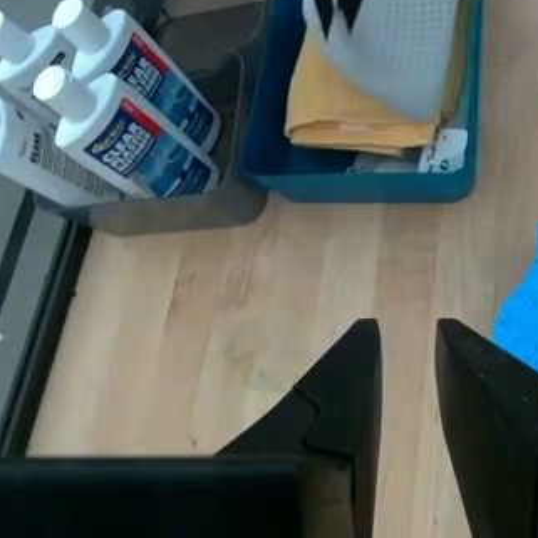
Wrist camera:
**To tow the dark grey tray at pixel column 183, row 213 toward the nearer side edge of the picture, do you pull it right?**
No

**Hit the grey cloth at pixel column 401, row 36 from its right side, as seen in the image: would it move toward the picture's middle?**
Yes

